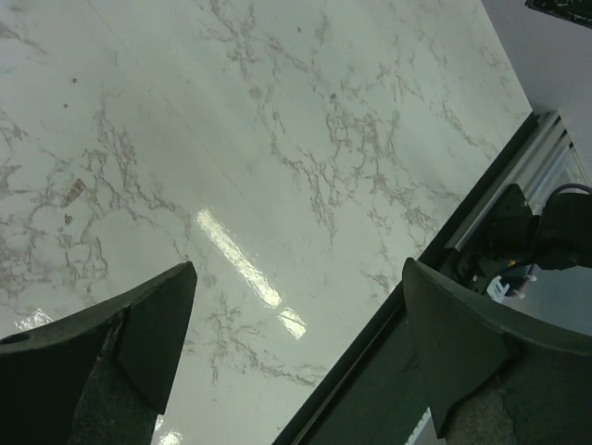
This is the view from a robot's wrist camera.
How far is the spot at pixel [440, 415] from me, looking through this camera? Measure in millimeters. Looks like 108 millimeters.
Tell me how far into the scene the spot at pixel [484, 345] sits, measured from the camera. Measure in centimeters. 8.2 centimeters or so.
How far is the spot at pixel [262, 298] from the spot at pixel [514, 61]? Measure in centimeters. About 61.1 centimeters, straight-line.
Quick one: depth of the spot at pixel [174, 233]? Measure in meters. Roughly 0.329 meters from the viewpoint.
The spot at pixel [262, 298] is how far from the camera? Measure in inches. The camera is 14.4 inches from the spot at pixel [262, 298].
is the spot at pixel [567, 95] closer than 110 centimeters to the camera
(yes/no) yes
